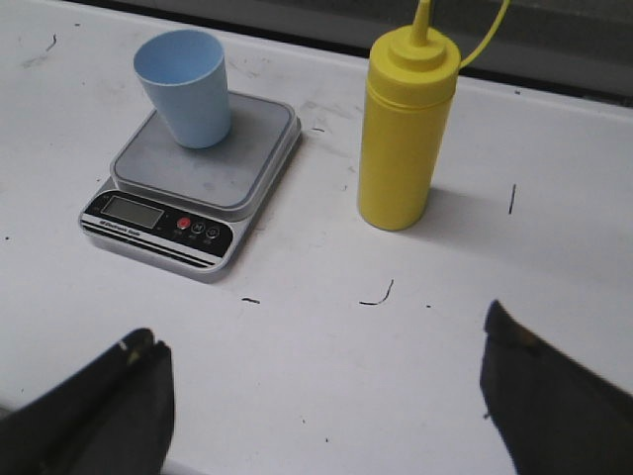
### Estimate the distance from the camera to the bottle at pixel 400,138.
A) 21.2 cm
B) 35.1 cm
C) 58.3 cm
B

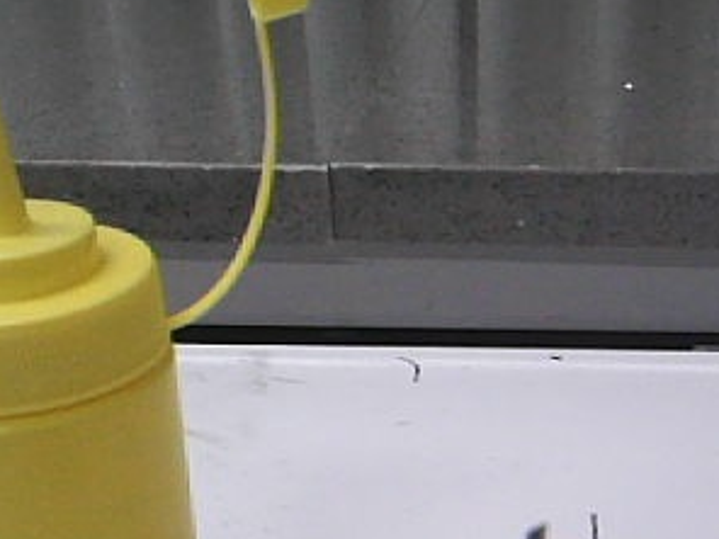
### Estimate the distance from the camera to point 547,501.
A) 46.4 cm
B) 76.5 cm
A

